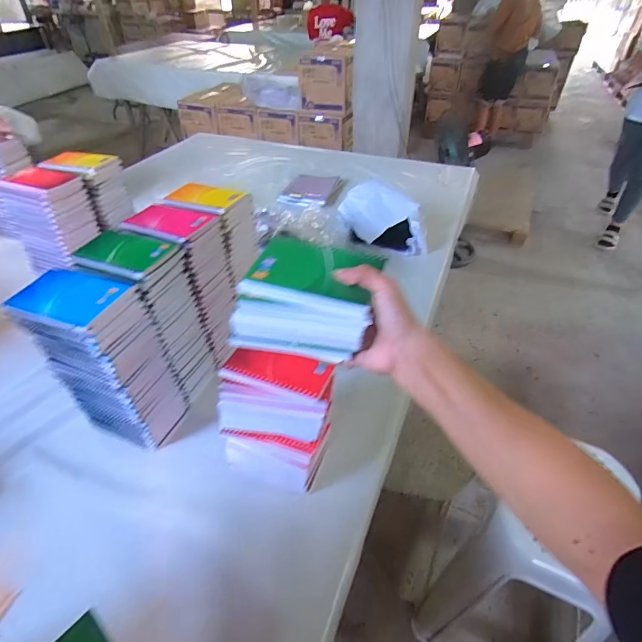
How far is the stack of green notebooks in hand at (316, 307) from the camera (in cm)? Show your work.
Opposite edges: (236, 287), (371, 309)
Real size ≈ 14.5 cm
Size in pixels = √((371 − 236)² + (309 − 287)²) = 137 px
Focal length ≈ 400 px
Distance = focal length × real size / size in pixels = 400 × 14.5 / 137 = 42.3 cm
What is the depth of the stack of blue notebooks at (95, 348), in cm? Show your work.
Opposite edges: (46, 271), (172, 431)
Real size ≈ 30.2 cm
Size in pixels = √((172 − 46)² + (431 − 271)²) = 204 px
Distance = focal length × real size / size in pixels = 400 × 30.2 / 204 = 59.2 cm
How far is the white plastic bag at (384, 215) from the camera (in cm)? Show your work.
Opposite edges: (337, 209), (426, 248)
Real size ≈ 26.3 cm
Size in pixels = √((426 − 337)² + (248 − 209)²) = 97 px
Distance = focal length × real size / size in pixels = 400 × 26.3 / 97 = 108.5 cm
